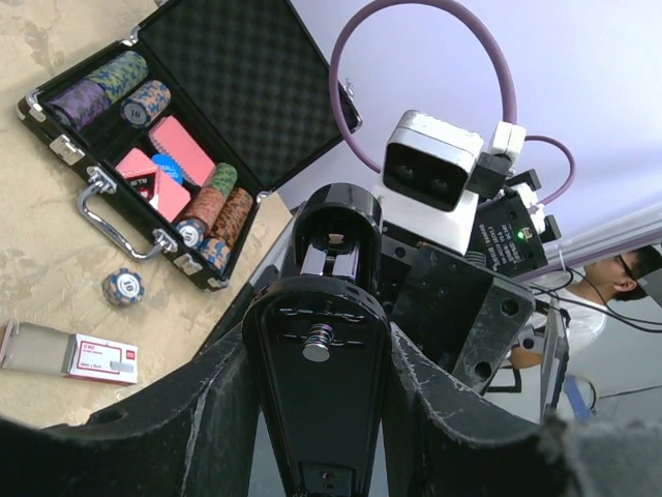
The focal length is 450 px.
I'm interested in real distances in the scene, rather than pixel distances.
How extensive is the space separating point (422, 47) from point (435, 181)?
584mm

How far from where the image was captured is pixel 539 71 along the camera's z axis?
702 millimetres

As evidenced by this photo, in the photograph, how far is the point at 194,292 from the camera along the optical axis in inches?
23.20

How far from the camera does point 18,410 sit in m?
0.370

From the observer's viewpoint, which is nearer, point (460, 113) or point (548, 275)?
point (460, 113)

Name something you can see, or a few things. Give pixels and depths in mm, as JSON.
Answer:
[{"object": "stapler", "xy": [319, 405], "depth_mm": 131}]

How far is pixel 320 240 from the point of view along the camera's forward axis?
14.0cm

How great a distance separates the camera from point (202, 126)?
673 millimetres

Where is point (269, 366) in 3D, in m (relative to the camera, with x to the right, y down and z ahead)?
(-0.017, 0.033, 0.124)

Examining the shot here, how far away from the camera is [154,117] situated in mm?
585

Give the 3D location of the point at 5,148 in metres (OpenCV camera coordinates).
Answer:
(-0.319, -0.098, 0.442)

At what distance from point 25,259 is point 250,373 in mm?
409

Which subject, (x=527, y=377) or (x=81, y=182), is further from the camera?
(x=527, y=377)

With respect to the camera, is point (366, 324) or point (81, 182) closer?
point (366, 324)

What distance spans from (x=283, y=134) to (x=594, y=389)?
298.9 cm

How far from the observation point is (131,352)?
465 mm

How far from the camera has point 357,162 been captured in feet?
2.730

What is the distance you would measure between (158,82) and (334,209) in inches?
22.49
